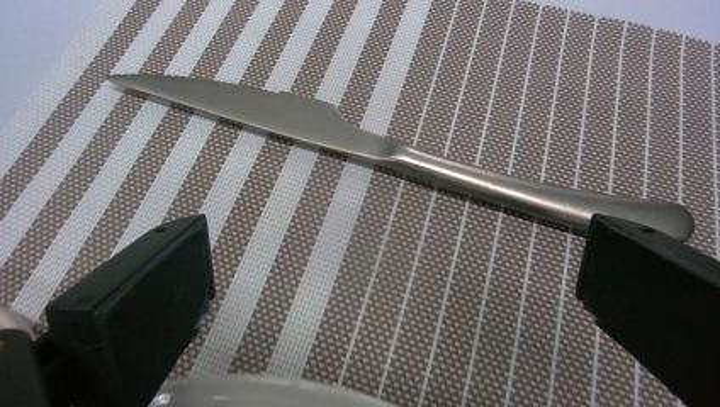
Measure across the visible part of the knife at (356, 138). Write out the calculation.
Physical size ≈ 22.7 cm
Edge pixels: (136, 74), (689, 235)
Size in pixels = sqrt((689 - 136)^2 + (235 - 74)^2) = 576 px
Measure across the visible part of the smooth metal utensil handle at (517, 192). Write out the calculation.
Physical size ≈ 11.7 cm
Edge pixels: (381, 162), (692, 231)
Size in pixels = sqrt((692 - 381)^2 + (231 - 162)^2) = 319 px
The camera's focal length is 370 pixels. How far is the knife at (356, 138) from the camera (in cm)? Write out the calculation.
Depth = focal length * physical size / size in pixels = 370 * 22.7 / 576 = 14.6 cm
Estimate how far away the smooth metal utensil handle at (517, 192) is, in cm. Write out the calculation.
Depth = focal length * physical size / size in pixels = 370 * 11.7 / 319 = 13.6 cm
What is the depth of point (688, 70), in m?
0.163
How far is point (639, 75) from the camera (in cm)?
16.2
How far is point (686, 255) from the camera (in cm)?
6.9
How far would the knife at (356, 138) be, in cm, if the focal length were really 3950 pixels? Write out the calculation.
Depth = focal length * physical size / size in pixels = 3950 * 22.7 / 576 = 155.7 cm
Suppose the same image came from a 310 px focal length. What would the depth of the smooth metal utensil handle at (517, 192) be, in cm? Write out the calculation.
Depth = focal length * physical size / size in pixels = 310 * 11.7 / 319 = 11.4 cm
